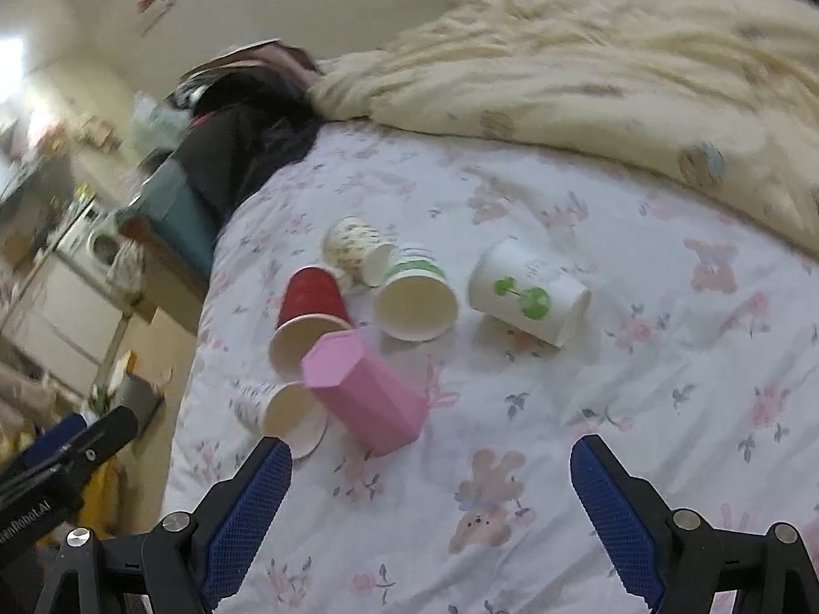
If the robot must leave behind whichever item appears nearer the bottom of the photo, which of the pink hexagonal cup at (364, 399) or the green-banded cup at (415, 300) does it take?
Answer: The green-banded cup.
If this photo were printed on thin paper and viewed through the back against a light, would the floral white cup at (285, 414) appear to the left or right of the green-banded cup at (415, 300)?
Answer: Right.
